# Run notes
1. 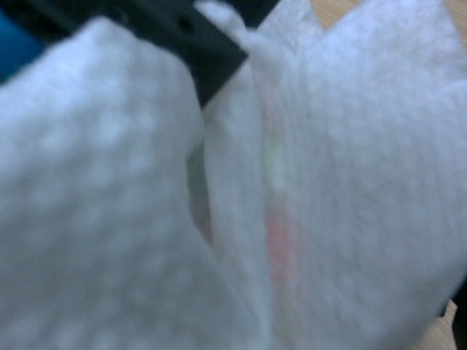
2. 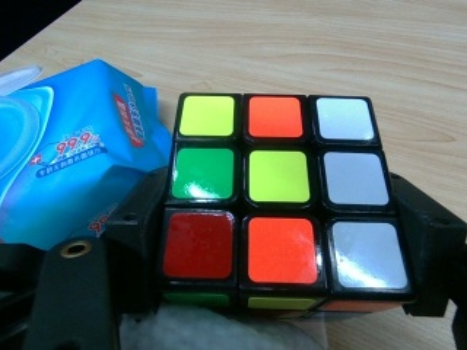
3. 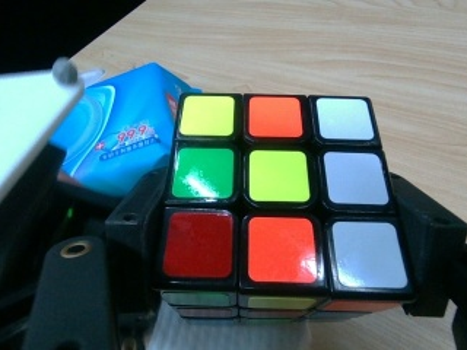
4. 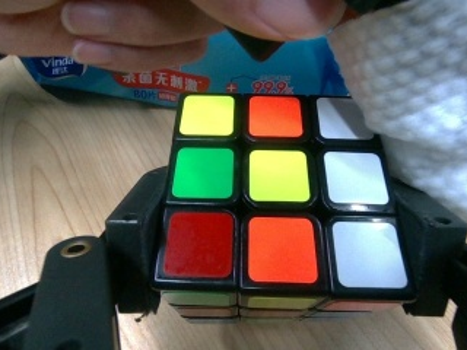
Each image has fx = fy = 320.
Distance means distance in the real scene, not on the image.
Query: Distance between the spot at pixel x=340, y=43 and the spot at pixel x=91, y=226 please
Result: roughly 5.4 inches
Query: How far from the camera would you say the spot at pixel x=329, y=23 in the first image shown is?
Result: roughly 10.6 inches
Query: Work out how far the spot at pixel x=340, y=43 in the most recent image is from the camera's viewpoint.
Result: roughly 3.1 inches
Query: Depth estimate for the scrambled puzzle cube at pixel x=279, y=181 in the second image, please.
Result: roughly 3.1 inches
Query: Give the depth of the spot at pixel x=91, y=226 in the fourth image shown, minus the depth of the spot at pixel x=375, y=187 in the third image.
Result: 3.1 inches
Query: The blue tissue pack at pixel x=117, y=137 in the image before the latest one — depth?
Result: roughly 8.0 inches
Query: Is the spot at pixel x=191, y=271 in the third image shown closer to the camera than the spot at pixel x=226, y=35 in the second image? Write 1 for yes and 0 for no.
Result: 1
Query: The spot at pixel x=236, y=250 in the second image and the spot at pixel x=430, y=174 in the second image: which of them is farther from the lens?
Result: the spot at pixel x=430, y=174 in the second image
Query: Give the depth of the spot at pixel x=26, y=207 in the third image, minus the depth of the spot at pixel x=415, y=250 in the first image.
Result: 1.2 inches
